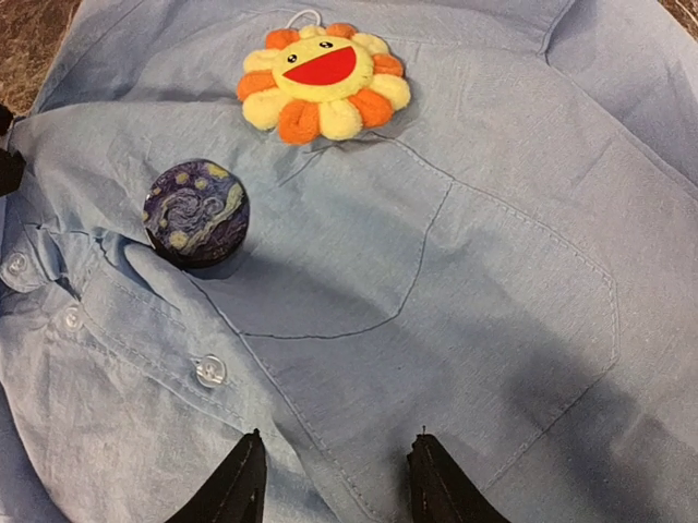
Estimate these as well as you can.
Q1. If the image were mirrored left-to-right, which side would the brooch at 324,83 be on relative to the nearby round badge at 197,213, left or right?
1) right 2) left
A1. 2

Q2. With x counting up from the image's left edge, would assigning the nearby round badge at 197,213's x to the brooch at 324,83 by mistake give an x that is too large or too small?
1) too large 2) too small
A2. 2

